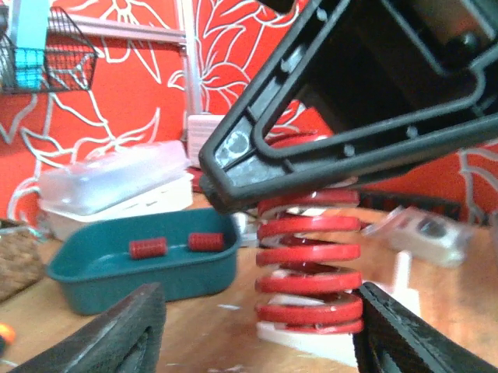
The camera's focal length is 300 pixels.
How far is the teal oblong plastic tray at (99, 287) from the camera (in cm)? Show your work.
Actual size ≈ 22.6 cm
Opposite edges: (48, 276), (239, 244)
Apparent size = sqrt((239 - 48)^2 + (276 - 244)^2) = 194 px
Depth = focal length * actual size / apparent size = 300 * 22.6 / 194 = 34.9 cm
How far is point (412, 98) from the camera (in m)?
0.085
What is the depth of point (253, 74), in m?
0.777
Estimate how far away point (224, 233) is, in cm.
50.0
